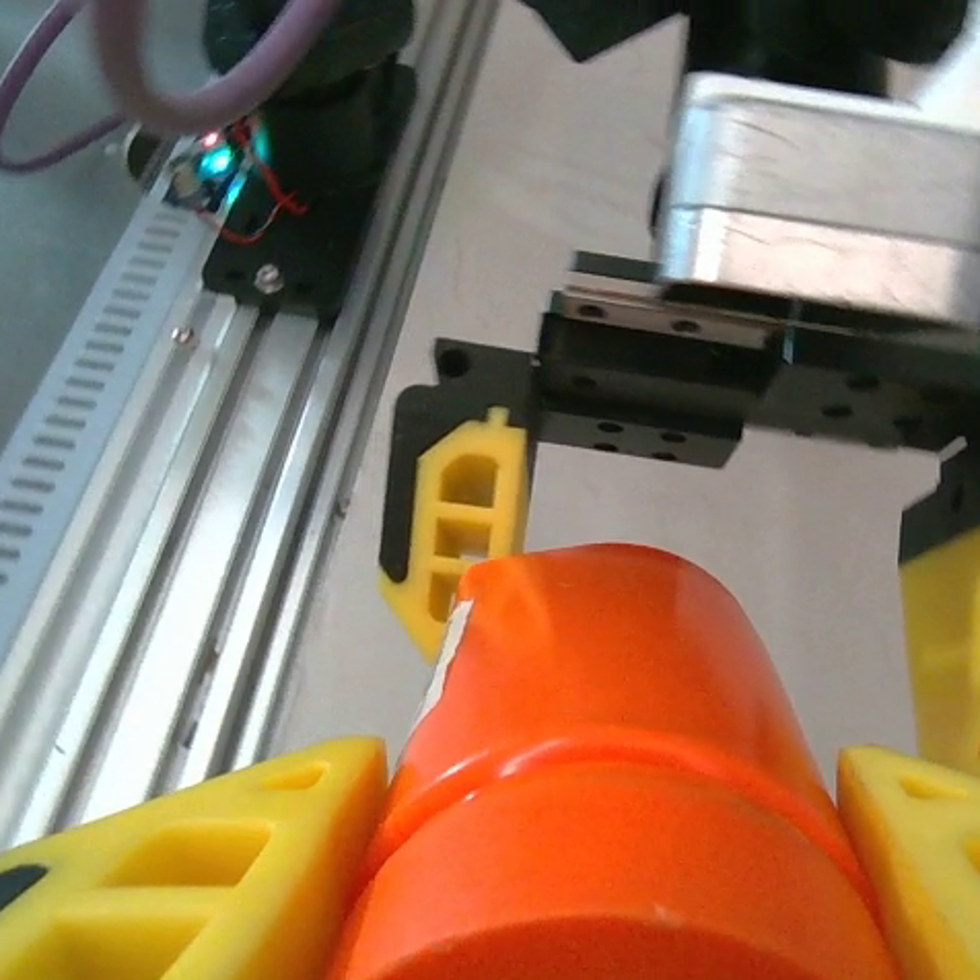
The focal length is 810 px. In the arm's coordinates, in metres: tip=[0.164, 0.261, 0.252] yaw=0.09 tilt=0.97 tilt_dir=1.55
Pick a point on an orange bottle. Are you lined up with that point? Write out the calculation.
Orange bottle: pixel (612, 814)
Spot straight below the gripper: (612, 783)
Error right in the picture ≈ -0.005 m
Error up in the picture ≈ -0.007 m
Picture right, in the arm's axes = (cos(yaw), sin(yaw)) = (cos(0.09), sin(0.09)) = (0.996, 0.090)
Picture up, in the arm's axes = (-sin(yaw), cos(yaw)) = (-0.090, 0.996)
Move = error right · picture right + error up · picture up = -0.005 · (0.996, 0.090) + (-0.007) · (-0.090, 0.996) = (-0.004, -0.007) m
Goal = tip + move = (0.164, 0.261) + (-0.004, -0.007) = (0.160, 0.254) m
Length of the move = √((-0.004)² + (-0.007)²) = 0.008 m
Lined up (within 0.02 m)? 0.008 < 0.02, so yes
